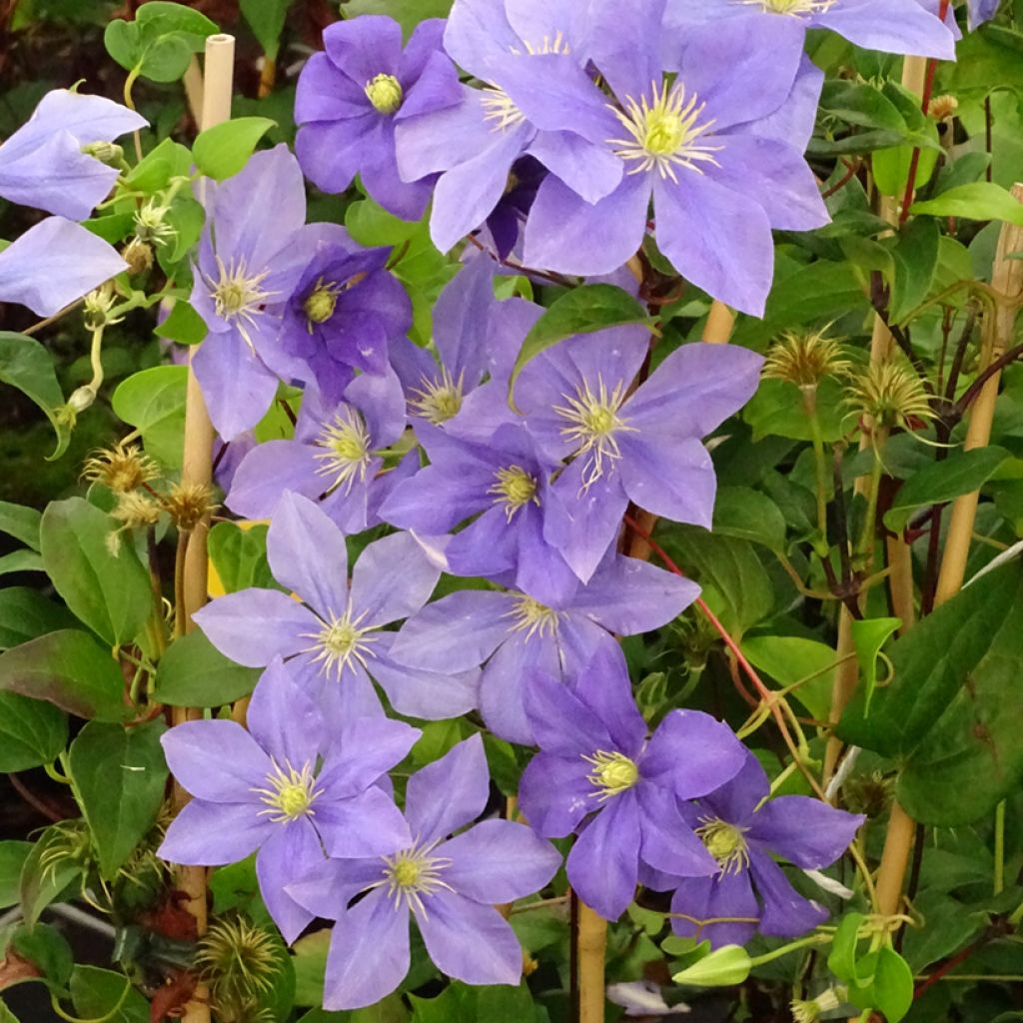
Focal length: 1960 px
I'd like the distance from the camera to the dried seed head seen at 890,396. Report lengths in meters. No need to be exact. I'd say 0.76 meters.
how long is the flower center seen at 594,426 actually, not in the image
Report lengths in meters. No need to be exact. Around 0.04 meters long.
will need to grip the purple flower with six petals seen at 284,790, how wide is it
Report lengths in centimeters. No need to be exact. That'd be about 10 centimeters.
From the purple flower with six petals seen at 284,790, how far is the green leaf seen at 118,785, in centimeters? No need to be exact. It's about 9 centimeters.
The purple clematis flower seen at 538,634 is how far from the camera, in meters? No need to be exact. The camera is 0.78 meters from the purple clematis flower seen at 538,634.
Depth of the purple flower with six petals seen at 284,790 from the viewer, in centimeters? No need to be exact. Estimated at 78 centimeters.
